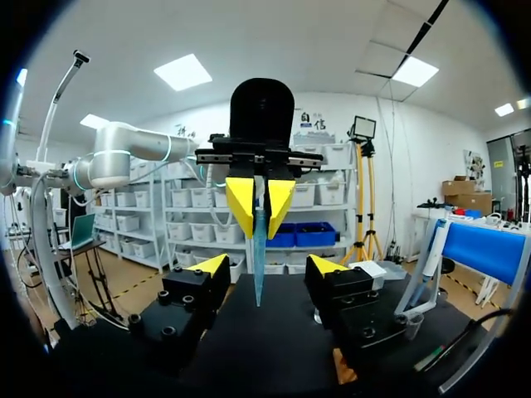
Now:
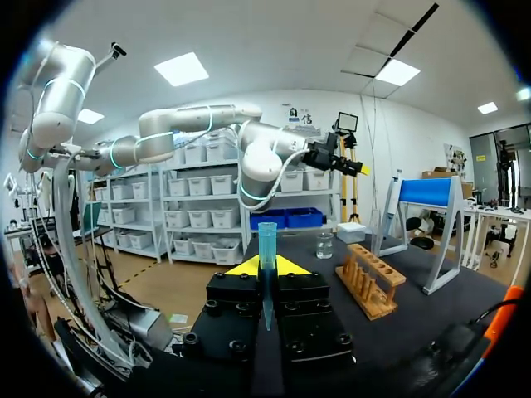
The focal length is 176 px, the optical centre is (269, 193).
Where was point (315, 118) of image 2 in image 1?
[329, 124]
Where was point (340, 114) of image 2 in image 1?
[356, 118]
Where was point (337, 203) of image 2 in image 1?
[352, 219]
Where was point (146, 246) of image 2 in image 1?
[149, 256]
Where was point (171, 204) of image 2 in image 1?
[175, 215]
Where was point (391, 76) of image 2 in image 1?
[408, 76]
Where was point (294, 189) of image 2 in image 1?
[304, 204]
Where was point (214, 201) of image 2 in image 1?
[217, 215]
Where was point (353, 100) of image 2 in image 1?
[369, 103]
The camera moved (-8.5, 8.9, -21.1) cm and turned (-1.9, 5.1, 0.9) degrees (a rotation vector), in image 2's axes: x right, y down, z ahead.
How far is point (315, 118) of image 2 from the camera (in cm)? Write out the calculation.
Same point in image 1: (329, 124)
Lens distortion: too large to triangulate
Estimated depth ≈ 252.4 cm
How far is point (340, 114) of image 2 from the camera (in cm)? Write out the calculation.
Same point in image 1: (356, 118)
Lens distortion: too large to triangulate
Estimated depth ≈ 167.0 cm
